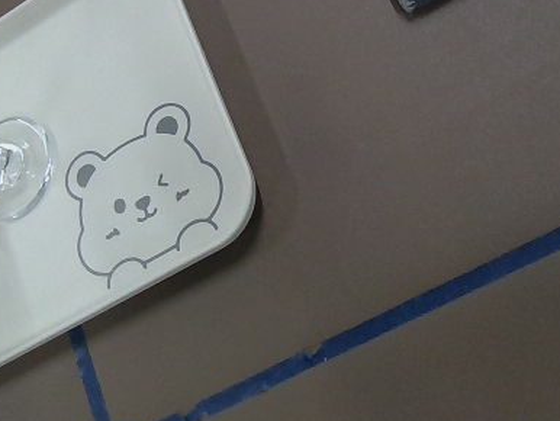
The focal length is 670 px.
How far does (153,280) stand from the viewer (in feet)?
1.260

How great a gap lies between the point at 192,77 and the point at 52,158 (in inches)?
4.27

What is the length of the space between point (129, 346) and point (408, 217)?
17.8cm

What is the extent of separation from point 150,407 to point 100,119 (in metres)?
0.181

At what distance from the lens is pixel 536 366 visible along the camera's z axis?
1.010ft

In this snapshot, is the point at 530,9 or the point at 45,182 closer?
the point at 530,9

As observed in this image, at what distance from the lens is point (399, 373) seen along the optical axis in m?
0.332

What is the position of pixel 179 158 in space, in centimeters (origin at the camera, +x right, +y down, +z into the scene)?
(-6.0, -3.1, 40.6)

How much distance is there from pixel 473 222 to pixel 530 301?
47mm

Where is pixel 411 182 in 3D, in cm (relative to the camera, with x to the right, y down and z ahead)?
(6.9, -1.5, 34.9)

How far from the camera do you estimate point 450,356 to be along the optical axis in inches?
12.75

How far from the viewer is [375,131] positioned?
1.188ft

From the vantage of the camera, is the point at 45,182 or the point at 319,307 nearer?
the point at 319,307

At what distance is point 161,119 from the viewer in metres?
0.417

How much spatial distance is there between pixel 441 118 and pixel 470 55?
0.037 metres

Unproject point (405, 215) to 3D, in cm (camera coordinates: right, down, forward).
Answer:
(6.5, 0.3, 34.7)

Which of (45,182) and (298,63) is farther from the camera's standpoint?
(45,182)

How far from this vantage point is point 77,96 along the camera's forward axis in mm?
447

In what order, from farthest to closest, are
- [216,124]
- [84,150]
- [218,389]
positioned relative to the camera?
[84,150] → [216,124] → [218,389]

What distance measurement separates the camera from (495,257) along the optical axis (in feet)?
1.064

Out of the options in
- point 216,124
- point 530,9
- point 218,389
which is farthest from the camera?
point 216,124

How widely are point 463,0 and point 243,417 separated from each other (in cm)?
25.3

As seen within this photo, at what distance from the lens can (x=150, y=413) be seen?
382 millimetres
